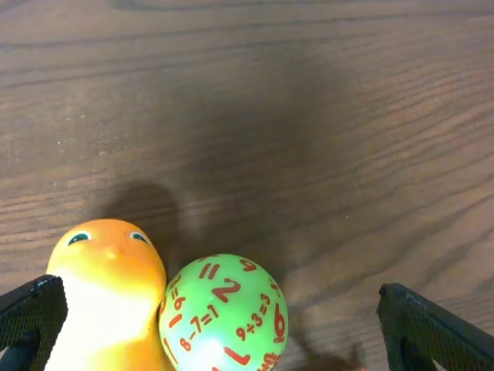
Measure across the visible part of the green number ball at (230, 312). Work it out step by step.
Real span ≈ 6.2 cm
Endpoints: (160, 312), (286, 312)
Span in the image = 286 - 160 = 126 px
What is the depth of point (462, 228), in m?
0.218
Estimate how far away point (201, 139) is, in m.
0.235
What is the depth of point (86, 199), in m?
0.225
